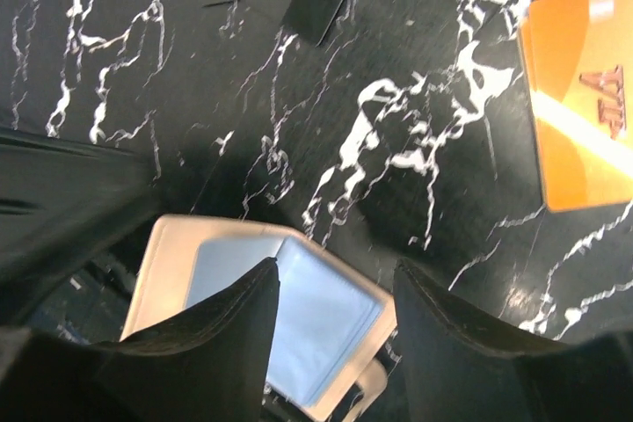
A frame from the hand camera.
How far is the orange credit card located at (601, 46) from the end of the gripper fingers? (in millimeters)
Answer:
143 millimetres
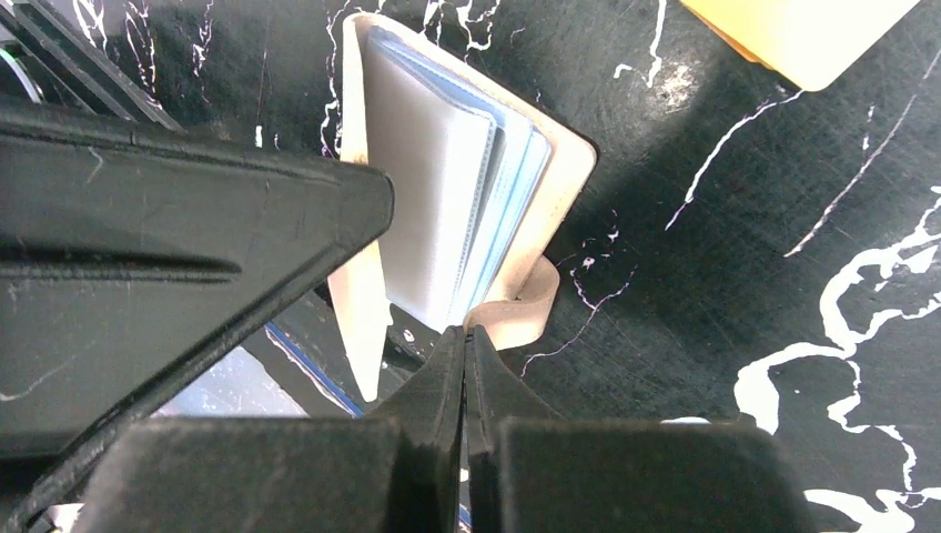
How far is the wallet located at (488, 166) from the end of the gripper fingers? (in millimeters)
Answer:
52 millimetres
